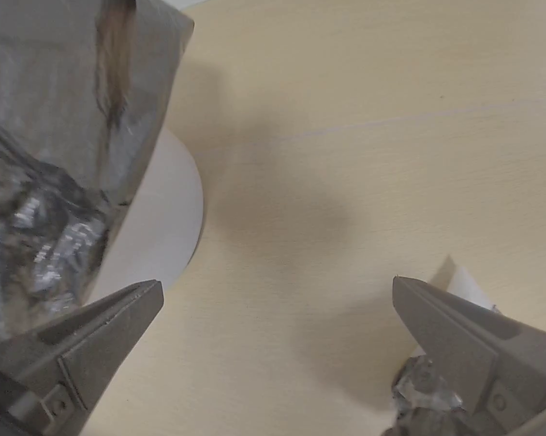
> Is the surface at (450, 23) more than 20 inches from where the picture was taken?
No
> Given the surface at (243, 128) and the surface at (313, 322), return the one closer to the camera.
The surface at (313, 322)
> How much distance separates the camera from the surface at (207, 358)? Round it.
8 inches
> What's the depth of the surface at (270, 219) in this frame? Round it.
8 inches
